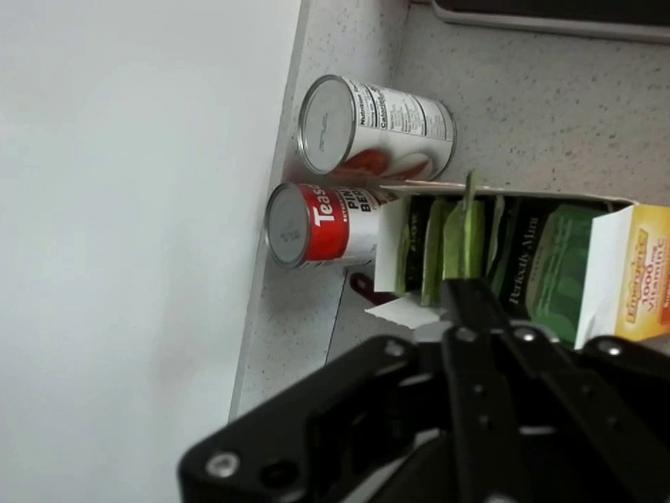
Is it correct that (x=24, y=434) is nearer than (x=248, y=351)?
Yes

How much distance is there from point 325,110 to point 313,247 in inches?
4.23

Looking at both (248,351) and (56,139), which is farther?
(248,351)

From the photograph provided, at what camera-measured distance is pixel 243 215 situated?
47.8 centimetres

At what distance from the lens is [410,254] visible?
1.053 ft

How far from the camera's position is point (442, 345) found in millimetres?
123

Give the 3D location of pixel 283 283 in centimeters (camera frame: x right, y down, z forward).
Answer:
(-5.0, 3.2, 51.3)

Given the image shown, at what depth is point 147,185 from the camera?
422 millimetres

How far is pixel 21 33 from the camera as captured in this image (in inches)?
13.53

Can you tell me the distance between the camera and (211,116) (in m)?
0.429

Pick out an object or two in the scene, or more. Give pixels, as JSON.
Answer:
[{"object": "thin green sachet", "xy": [468, 231]}]

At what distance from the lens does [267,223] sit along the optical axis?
1.515 ft

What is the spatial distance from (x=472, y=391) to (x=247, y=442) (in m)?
0.042

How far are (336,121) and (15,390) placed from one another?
331 millimetres

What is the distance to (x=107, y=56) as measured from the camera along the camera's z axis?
37.4 cm

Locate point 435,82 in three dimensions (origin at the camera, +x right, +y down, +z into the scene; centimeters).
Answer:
(8.8, -14.7, 44.1)

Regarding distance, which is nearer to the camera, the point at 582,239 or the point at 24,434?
the point at 582,239

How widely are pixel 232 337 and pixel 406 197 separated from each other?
0.920ft
